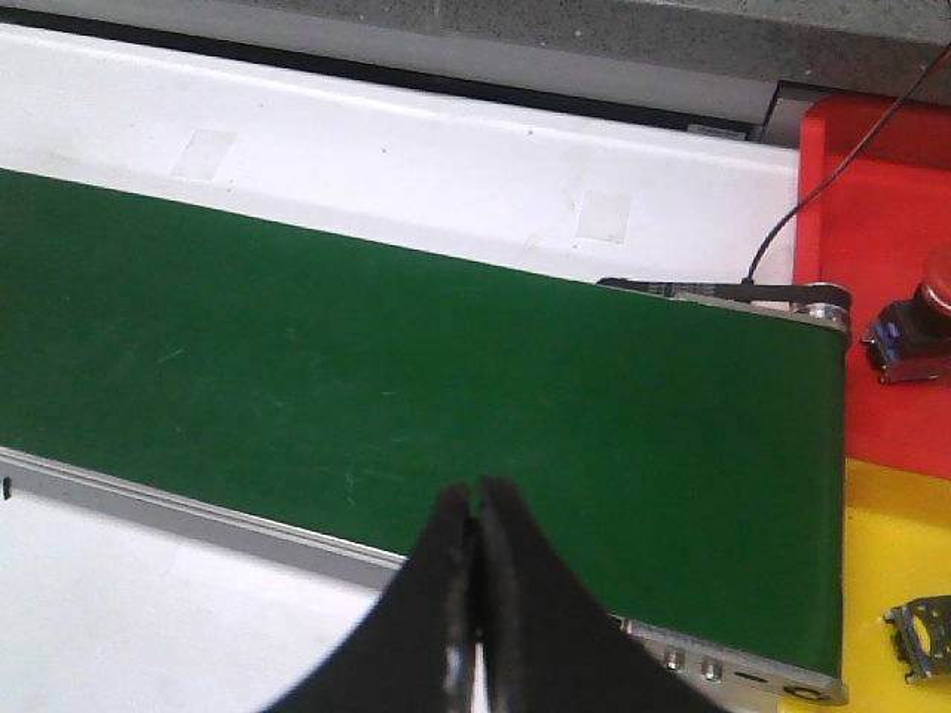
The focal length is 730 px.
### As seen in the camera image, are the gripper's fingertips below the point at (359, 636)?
no

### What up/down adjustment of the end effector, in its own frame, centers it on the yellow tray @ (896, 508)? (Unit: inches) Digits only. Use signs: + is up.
-5.0

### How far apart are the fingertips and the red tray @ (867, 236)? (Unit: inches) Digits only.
16.4

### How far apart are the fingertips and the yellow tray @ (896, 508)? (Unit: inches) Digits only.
12.3

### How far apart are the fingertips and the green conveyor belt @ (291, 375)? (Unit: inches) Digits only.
9.1

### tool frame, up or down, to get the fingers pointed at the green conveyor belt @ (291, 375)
down

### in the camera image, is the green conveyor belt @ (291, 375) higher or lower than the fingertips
higher

